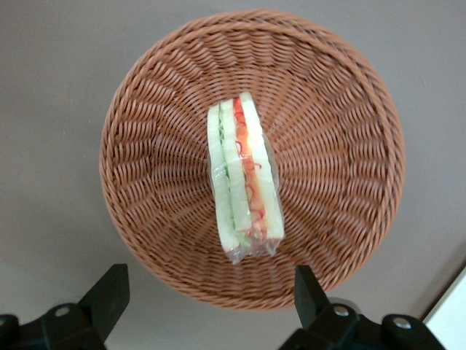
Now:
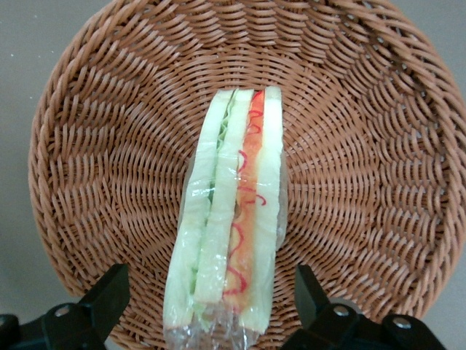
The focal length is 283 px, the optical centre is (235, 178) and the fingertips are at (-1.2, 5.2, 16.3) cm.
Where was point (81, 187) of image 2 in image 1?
[140, 203]
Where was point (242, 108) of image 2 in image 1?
[228, 113]
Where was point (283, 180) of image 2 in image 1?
[268, 149]
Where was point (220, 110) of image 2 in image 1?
[215, 120]
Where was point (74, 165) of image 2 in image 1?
[131, 190]
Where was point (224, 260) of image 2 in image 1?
[247, 205]
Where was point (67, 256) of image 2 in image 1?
[147, 251]
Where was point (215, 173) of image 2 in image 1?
[225, 159]
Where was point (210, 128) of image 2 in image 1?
[212, 134]
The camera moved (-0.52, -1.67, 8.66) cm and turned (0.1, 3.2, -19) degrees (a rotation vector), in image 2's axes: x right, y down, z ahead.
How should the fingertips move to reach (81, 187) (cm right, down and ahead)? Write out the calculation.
In image 1: (140, 203)
Lens distortion: small
Without the rotation = (140, 203) rotated by (-0.1, -3.2, 19) degrees = (119, 168)
Shift in x = 119 - 81 = 38 px
Pixels from centre = 119 - 235 = -116 px
Depth = (focal length * move right - pixels from centre * move ahead) / shift = (283 * (-0.52) - (-116) * 8.66) / 38 = (-147.16 - (-1004.56)) / 38 = 857.4 / 38 = 22.6 cm
Right of the camera = (x - centre x) * depth / focal length = (81 - 235) * 22.6 / 283 = -12.3 cm
Down from the camera = (y - centre y) * depth / focal length = (187 - 178) * 22.6 / 283 = 0.7 cm
From the fingertips = (right, down, depth) - fingertips = (-12.3, 0.7, 22.6) - (-1.2, 5.2, 16.3) = (-11.1, -4.5, 6.3) cm
Between the fingers? no
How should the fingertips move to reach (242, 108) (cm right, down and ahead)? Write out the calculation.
In image 1: (228, 113)
Lens distortion: small
Without the rotation = (228, 113) rotated by (-0.1, -3.2, 19) degrees = (234, 112)
Shift in x = 234 - 242 = -8 px, too small to triangulate
Depth by eye ≈ 17.4 cm
Right of the camera = (x - centre x) * depth / focal length = (242 - 235) * 17.4 / 283 = 0.4 cm
Down from the camera = (y - centre y) * depth / focal length = (108 - 178) * 17.4 / 283 = -4.3 cm
From the fingertips = (right, down, depth) - fingertips = (0.4, -4.3, 17.4) - (-1.2, 5.2, 16.3) = (1.6, -9.5, 1.1) cm
Between the fingers? no
